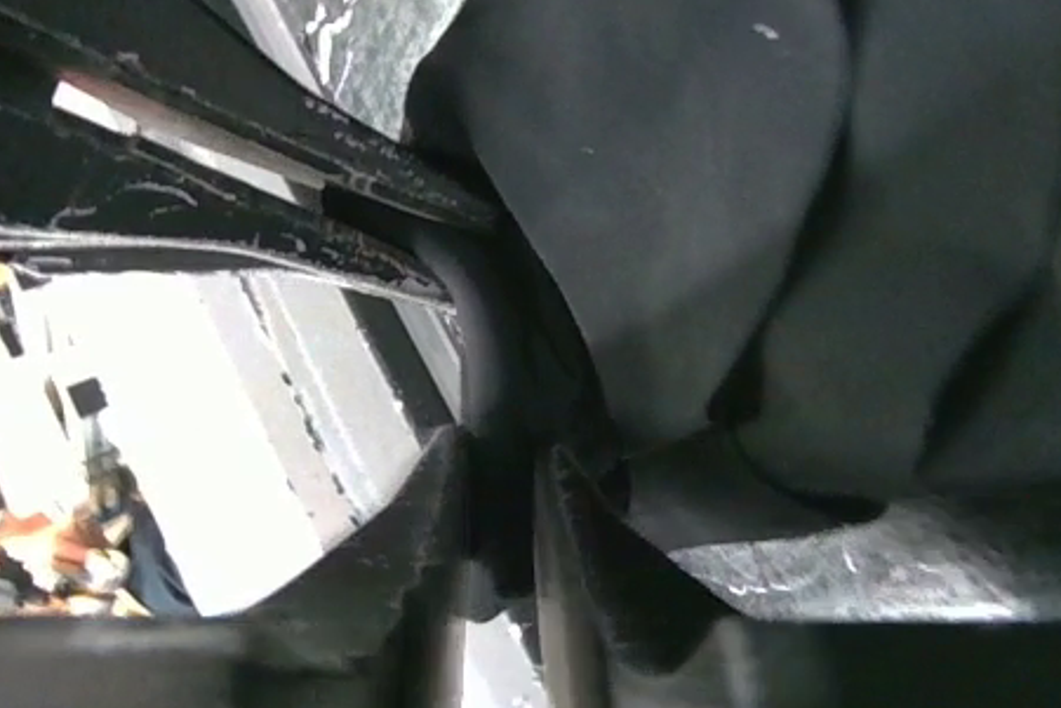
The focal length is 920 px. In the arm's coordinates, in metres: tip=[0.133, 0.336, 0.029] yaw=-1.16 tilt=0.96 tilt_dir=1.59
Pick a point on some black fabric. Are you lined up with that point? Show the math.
Black fabric: at (845, 71)
Spot straight below the gripper: (592, 410)
Gap right in the image ≈ 0.039 m
Gap up in the image ≈ 0.067 m
Image right, in the arm's axes = (cos(yaw), sin(yaw)) = (cos(-1.16), sin(-1.16)) = (0.399, -0.917)
Image up, in the arm's axes = (-sin(yaw), cos(yaw)) = (0.917, 0.399)
Move = gap right × image right + gap up × image up = 0.039 × (0.399, -0.917) + 0.067 × (0.917, 0.399) = (0.077, -0.009) m
Target = tip + move = (0.133, 0.336) + (0.077, -0.009) = (0.210, 0.327) m
Distance to move = √(0.077² + (-0.009)²) = 0.078 m
Lined up (within 0.02 m)? 0.078 ≥ 0.02, so no
